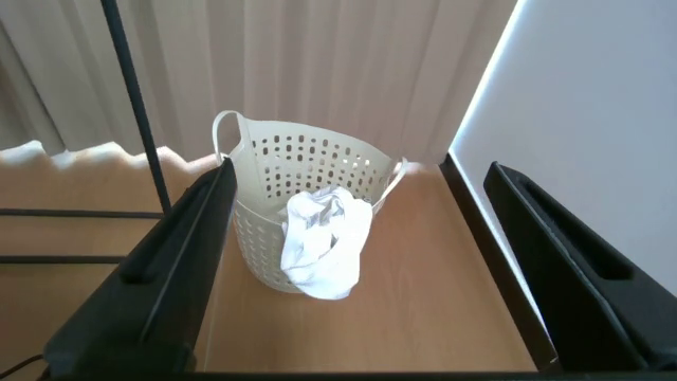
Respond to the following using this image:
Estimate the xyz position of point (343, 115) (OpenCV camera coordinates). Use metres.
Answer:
(0.029, -0.289, 1.254)

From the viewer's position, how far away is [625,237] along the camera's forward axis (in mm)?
700

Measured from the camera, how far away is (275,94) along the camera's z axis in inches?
45.80

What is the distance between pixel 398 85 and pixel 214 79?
0.629m

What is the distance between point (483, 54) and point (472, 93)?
5.93 inches

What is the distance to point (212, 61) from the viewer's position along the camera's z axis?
1072 millimetres

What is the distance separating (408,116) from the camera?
1299 millimetres

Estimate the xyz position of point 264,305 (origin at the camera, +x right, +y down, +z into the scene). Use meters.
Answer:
(-0.190, 0.301, 0.912)

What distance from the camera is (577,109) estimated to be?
2.741 ft

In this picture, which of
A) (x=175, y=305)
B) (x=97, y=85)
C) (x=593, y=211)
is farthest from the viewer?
(x=97, y=85)

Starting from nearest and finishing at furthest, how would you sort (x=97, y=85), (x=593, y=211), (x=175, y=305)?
(x=175, y=305), (x=593, y=211), (x=97, y=85)

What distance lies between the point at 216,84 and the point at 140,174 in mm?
431

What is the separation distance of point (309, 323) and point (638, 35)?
1000 millimetres

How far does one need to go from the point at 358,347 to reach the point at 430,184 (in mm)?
775

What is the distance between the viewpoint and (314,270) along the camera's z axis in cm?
65.7

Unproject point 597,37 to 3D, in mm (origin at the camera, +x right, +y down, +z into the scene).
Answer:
(625, -374, 789)

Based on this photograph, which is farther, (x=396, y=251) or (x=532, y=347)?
(x=396, y=251)

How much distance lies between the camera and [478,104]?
1261mm

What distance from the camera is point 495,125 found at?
45.52 inches

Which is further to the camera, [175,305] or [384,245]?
[384,245]

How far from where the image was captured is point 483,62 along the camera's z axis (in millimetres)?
1178

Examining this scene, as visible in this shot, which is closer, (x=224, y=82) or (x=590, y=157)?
(x=590, y=157)

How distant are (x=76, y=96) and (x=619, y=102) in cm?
151.3
